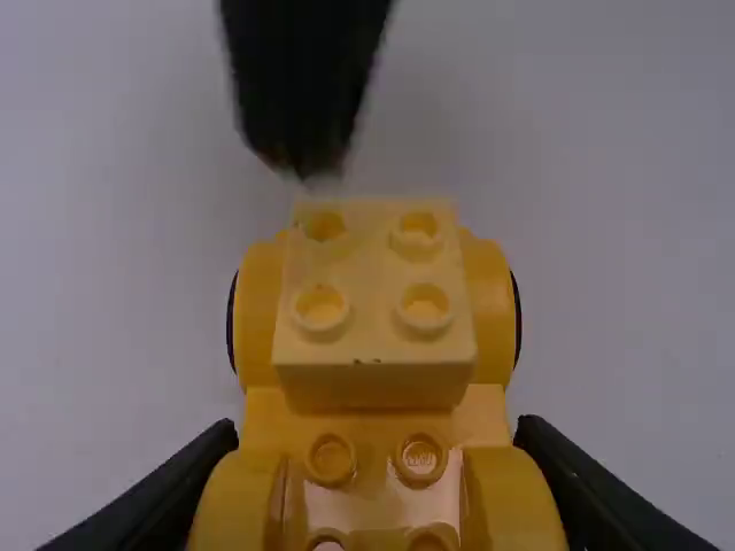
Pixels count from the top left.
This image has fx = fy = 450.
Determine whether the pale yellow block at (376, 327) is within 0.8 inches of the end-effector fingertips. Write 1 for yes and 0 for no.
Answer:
0
